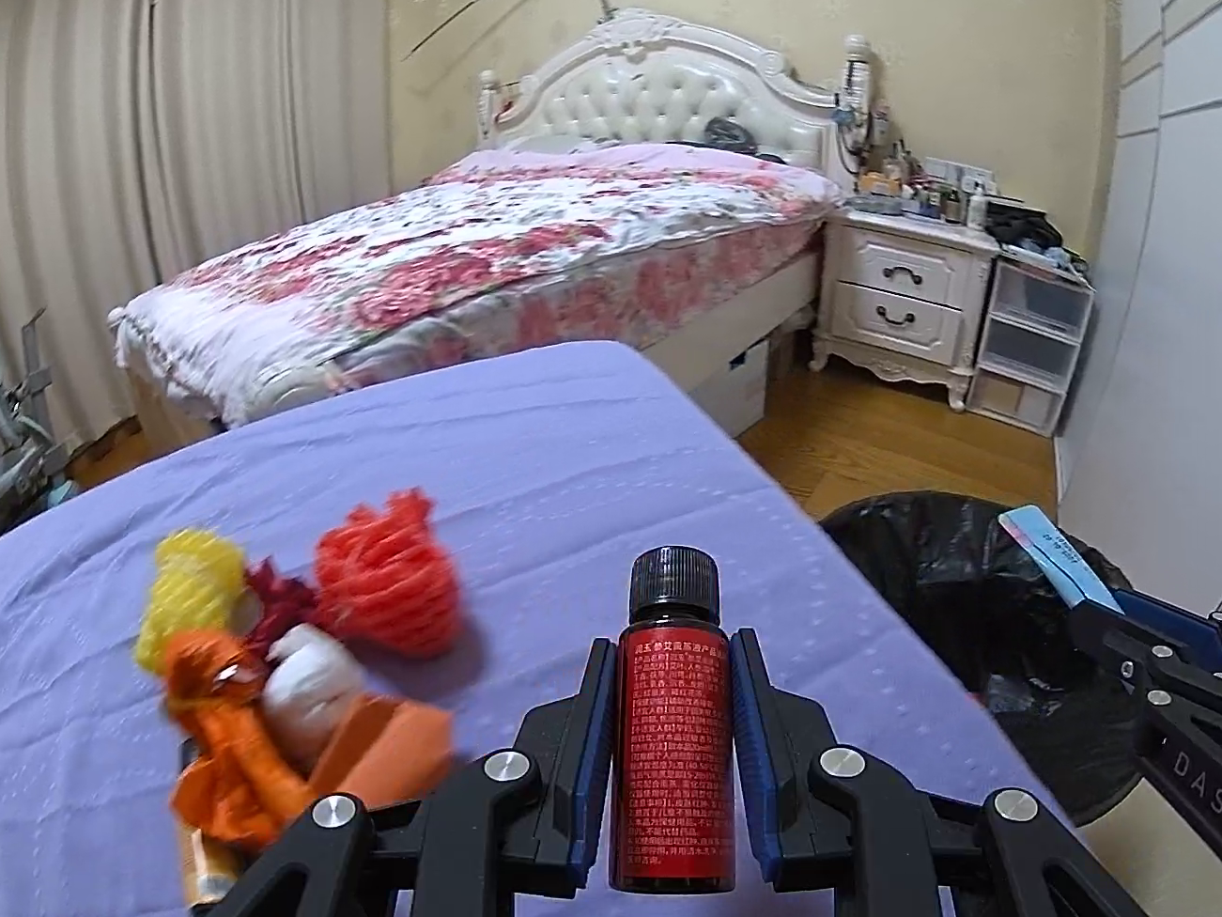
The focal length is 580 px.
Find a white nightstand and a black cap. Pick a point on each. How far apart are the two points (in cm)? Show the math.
White nightstand: at (906, 282), depth ≈ 153.0 cm
Black cap: at (666, 575), depth ≈ 11.7 cm
Offset across the image ≈ 99.7 cm
Depth offset = 153.0 - 11.7 = 141.3 cm
Total distance = √(offset across the image² + depth offset²) = √(99.7² + 141.3²) = 172.9 cm
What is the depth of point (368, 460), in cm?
31.5
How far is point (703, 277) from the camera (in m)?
1.09
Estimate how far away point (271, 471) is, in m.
0.31
